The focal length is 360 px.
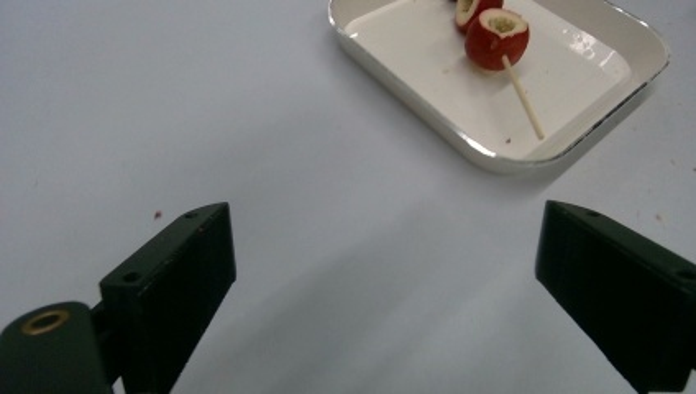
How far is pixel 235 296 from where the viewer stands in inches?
5.28

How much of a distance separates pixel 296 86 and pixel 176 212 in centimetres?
8.9

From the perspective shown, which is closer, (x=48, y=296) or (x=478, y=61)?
(x=48, y=296)

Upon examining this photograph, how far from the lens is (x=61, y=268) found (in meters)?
0.136

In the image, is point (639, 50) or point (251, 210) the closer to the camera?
point (251, 210)

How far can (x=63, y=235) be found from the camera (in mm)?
142

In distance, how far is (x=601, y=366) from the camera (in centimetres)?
12.8

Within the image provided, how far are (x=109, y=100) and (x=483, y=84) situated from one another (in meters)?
0.196

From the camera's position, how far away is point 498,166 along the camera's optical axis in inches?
6.21

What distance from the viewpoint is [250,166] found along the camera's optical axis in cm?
16.3

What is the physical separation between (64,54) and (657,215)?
31.0 centimetres

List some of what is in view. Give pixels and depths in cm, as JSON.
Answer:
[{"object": "tray", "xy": [427, 74], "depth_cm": 19.6}]

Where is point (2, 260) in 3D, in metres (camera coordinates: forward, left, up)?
(0.136, 0.133, -0.024)

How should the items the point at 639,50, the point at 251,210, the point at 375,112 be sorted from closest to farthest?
the point at 251,210 < the point at 375,112 < the point at 639,50

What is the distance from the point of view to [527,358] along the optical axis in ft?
0.420

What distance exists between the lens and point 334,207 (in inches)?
6.10

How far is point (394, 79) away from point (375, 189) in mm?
56

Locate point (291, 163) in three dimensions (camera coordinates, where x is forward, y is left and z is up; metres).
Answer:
(0.165, 0.026, 0.016)
